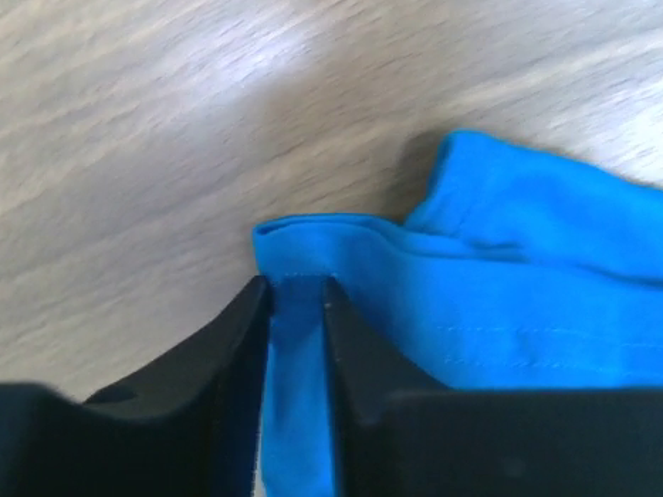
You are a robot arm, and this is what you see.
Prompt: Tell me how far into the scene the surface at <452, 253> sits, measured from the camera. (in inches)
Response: approximately 5.7in

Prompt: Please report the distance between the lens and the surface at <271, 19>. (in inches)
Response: approximately 5.0in

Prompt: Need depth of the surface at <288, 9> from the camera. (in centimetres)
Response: approximately 12.6cm

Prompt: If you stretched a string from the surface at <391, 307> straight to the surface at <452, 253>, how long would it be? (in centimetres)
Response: approximately 2.1cm

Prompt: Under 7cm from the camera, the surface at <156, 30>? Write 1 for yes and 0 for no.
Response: 0

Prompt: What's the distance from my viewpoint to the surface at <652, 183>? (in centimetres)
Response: approximately 14.1cm

